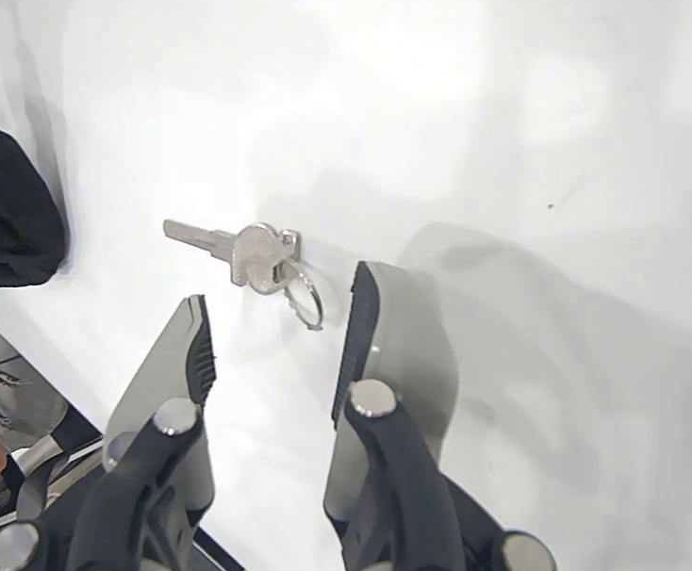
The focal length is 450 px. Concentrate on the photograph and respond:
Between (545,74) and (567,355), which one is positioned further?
(567,355)

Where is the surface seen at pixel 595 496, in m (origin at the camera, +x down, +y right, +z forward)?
(0.057, 0.066, 0.125)

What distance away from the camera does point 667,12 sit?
0.078m

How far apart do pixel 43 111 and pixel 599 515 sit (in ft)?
0.811

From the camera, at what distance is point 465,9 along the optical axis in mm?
91

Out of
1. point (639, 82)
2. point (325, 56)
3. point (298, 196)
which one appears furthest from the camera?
point (298, 196)

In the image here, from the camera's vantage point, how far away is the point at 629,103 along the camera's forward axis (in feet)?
0.281

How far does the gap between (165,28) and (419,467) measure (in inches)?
5.35

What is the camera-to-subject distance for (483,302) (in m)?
0.117

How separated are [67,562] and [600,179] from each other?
0.117 m

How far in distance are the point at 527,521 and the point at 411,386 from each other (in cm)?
7.6

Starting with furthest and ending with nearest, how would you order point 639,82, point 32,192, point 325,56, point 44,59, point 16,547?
point 32,192
point 44,59
point 325,56
point 639,82
point 16,547

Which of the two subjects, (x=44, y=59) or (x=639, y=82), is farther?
(x=44, y=59)

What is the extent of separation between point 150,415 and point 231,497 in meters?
0.187

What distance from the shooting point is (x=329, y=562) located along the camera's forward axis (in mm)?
218

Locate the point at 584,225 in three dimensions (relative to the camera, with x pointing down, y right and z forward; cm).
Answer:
(-1.2, 4.8, 9.8)

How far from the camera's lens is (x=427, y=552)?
65 millimetres

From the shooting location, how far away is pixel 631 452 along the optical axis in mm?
114

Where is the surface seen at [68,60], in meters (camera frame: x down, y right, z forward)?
(-0.084, -0.104, 0.155)

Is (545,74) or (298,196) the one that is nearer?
(545,74)

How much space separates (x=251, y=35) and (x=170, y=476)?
0.353 feet

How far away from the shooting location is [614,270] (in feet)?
0.325

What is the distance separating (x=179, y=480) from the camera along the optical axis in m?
0.076
